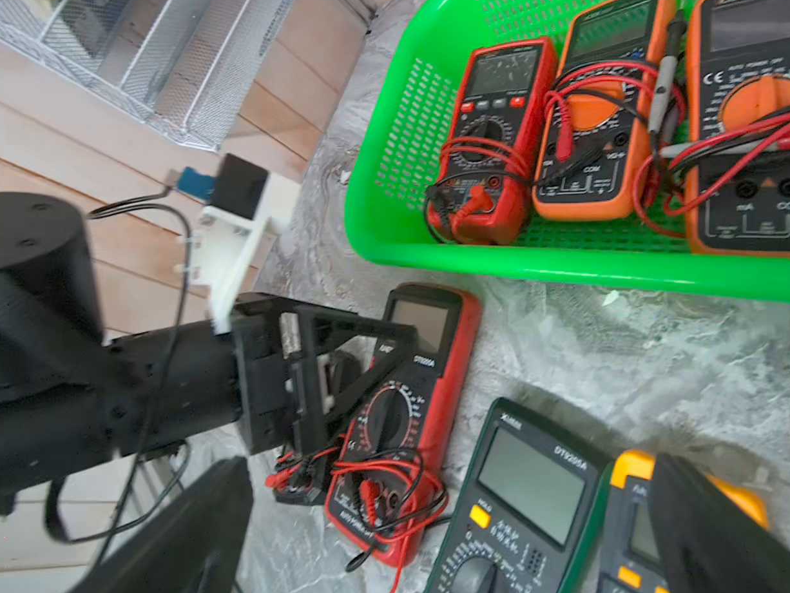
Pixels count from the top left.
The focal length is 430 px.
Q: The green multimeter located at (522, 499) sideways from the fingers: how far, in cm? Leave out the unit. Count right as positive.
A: 4.1
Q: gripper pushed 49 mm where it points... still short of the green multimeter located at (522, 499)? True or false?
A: True.
